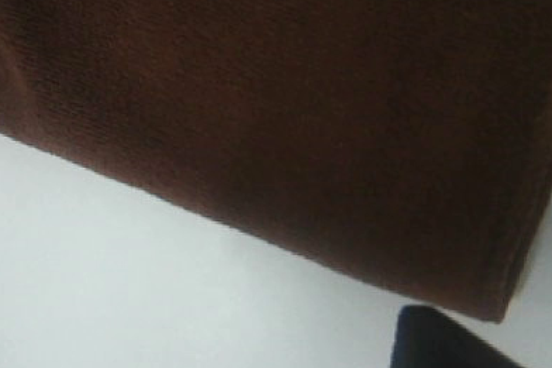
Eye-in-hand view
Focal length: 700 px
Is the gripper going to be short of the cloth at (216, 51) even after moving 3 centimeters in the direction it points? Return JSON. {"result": true}
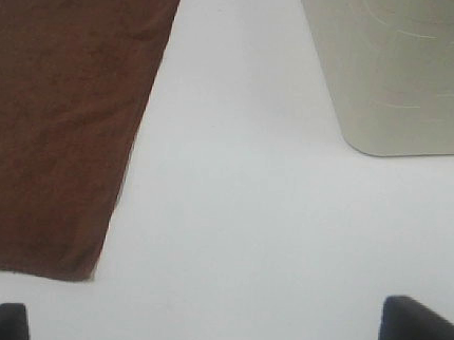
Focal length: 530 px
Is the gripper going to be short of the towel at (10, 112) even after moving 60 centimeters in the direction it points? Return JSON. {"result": false}
